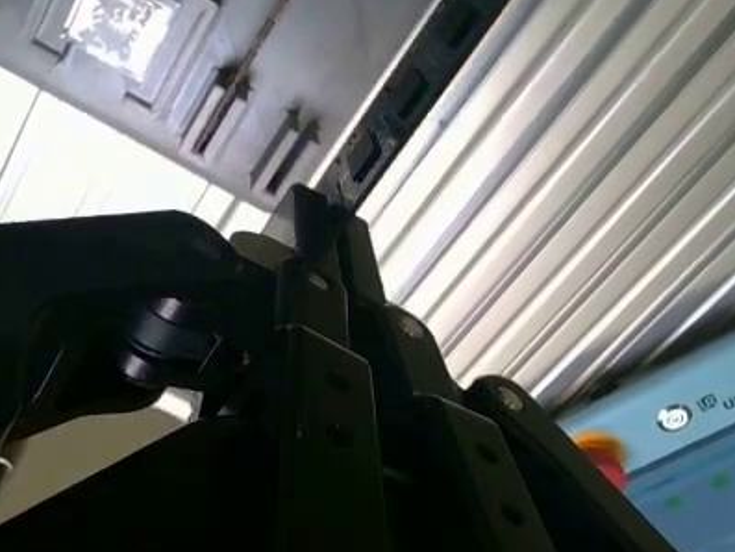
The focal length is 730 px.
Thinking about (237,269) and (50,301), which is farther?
(237,269)

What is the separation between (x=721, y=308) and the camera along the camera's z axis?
15.86 inches

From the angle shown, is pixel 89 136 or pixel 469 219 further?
pixel 469 219

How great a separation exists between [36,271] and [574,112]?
0.299m

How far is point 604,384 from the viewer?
1.381 feet

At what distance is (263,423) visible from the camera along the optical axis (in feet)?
0.284

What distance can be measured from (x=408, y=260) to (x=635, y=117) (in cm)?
12.4

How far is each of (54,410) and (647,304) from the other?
0.359 metres

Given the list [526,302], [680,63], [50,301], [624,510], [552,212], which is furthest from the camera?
[526,302]

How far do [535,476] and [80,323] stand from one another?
66 millimetres

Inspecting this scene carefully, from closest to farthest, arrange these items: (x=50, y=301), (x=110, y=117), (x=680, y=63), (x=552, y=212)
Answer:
(x=50, y=301) → (x=110, y=117) → (x=680, y=63) → (x=552, y=212)

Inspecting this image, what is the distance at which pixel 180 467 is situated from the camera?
0.254 feet

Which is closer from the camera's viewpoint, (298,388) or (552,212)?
(298,388)

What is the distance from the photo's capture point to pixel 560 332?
0.401 m

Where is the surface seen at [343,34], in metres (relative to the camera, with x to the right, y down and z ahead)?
(-0.010, -0.101, 0.305)

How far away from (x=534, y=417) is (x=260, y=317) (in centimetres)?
4.5

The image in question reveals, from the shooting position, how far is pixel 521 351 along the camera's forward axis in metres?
0.405

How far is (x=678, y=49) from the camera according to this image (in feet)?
1.088

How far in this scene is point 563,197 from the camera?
0.362 meters

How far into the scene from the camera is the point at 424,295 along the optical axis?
15.06 inches

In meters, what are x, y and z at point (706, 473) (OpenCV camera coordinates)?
(0.183, 0.107, 0.417)

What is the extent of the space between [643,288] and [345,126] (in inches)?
7.10

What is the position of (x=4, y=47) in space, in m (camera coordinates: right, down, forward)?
(-0.153, -0.097, 0.292)
